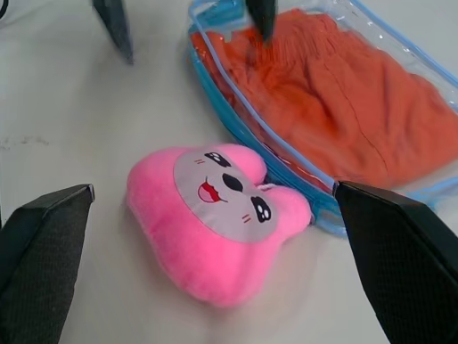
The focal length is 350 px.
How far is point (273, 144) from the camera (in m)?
0.23
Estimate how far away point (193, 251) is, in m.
0.16
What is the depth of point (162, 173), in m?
0.18
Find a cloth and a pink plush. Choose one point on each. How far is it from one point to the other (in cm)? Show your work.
Cloth: at (367, 120), depth ≈ 25.1 cm
Pink plush: at (216, 229), depth ≈ 16.3 cm
Difference across the image ≈ 12.9 cm
Depth difference = 25.1 - 16.3 = 8.8 cm
Distance = sqrt(difference across the image^2 + depth difference^2) = sqrt(12.9^2 + 8.8^2) = 15.6 cm
